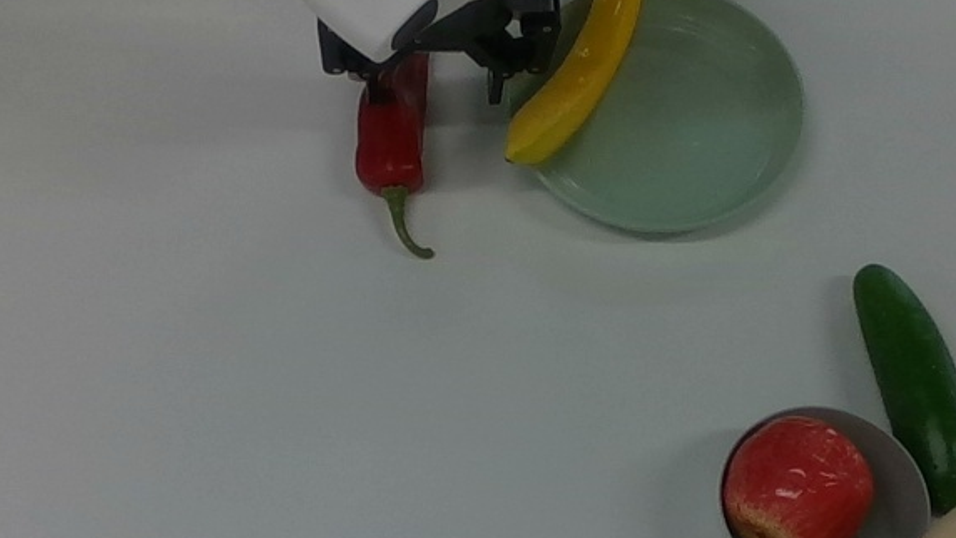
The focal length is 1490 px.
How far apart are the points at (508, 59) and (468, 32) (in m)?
0.088
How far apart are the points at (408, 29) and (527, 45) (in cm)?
17.0
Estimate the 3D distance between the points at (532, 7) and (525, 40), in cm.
4.9
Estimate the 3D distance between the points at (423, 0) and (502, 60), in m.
0.157
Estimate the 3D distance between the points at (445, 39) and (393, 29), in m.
0.087
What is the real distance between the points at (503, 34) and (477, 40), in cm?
4.9
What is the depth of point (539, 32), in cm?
87.3
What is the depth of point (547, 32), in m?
0.873
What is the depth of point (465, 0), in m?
0.794
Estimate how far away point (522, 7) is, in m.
0.865
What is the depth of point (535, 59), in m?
0.903
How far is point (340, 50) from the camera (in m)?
0.882
